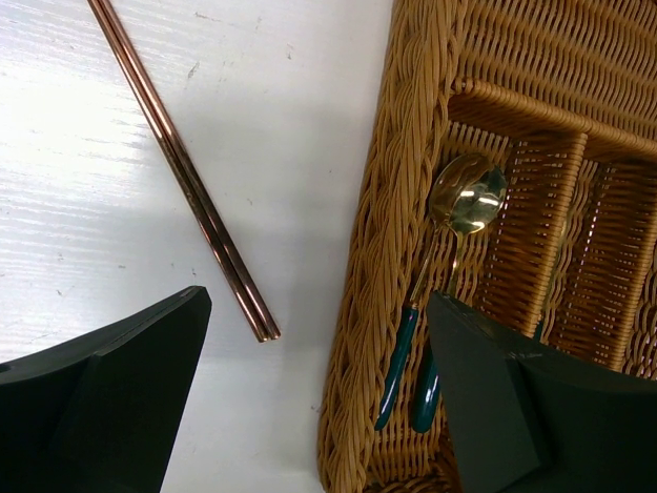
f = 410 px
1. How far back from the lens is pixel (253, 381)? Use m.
~0.248 metres
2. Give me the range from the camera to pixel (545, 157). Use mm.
~241 millimetres
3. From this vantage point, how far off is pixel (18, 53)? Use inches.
~7.0 inches
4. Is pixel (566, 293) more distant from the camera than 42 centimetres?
Nope
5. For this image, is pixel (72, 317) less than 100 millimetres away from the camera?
Nope
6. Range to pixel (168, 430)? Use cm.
~11.7 centimetres
